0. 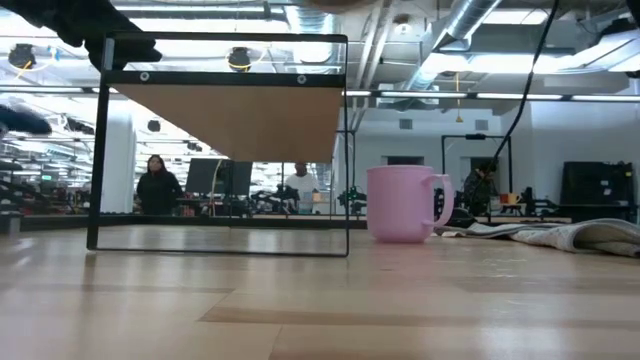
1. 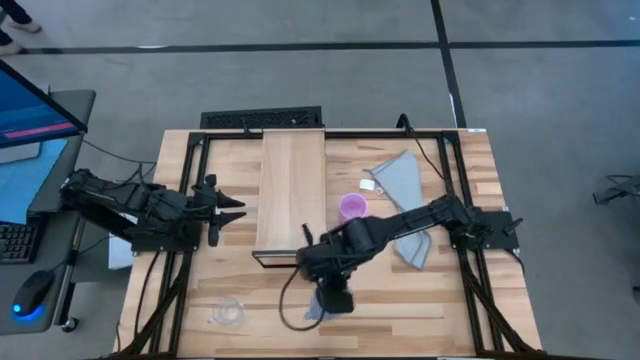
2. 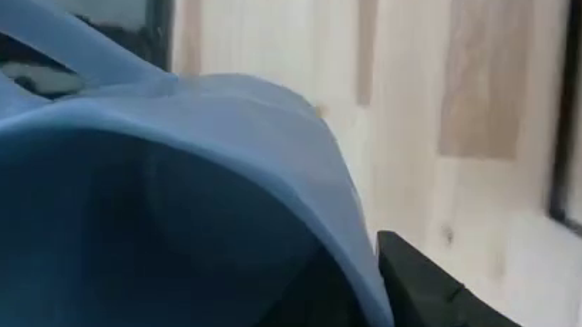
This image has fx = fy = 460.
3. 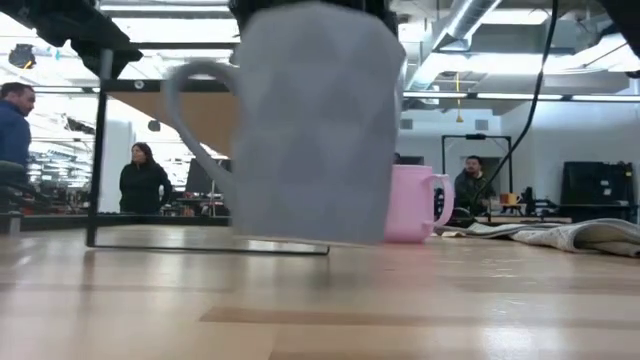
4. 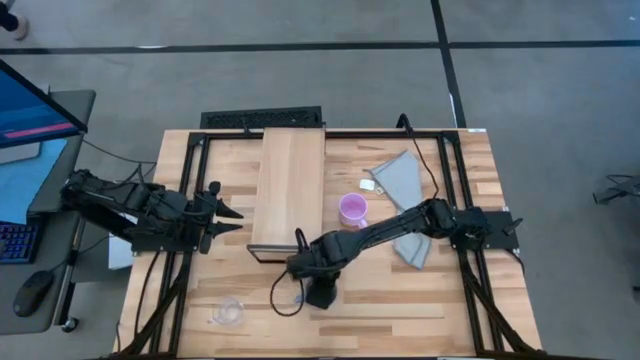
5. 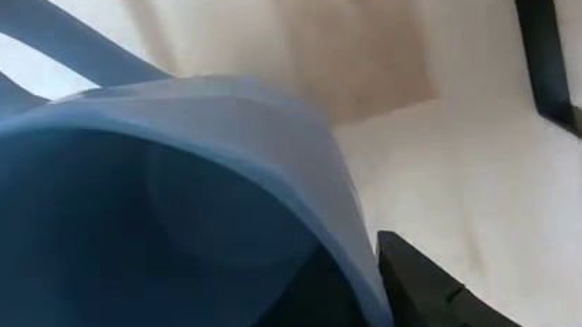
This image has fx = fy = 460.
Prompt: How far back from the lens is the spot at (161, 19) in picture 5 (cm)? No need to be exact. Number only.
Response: 17

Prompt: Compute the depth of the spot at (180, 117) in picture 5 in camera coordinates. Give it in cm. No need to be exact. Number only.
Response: 7

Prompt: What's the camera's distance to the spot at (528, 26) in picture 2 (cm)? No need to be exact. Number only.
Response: 26

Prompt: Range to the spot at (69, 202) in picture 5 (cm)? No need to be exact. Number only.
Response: 11

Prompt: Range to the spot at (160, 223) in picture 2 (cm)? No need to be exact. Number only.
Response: 14

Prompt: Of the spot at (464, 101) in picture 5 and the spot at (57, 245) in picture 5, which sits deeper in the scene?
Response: spot at (464, 101) in picture 5

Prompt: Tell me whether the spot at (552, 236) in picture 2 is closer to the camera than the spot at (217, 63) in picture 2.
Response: yes

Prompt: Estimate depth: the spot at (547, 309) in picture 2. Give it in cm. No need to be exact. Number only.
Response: 26

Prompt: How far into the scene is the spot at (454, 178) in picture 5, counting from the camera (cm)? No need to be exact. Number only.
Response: 17

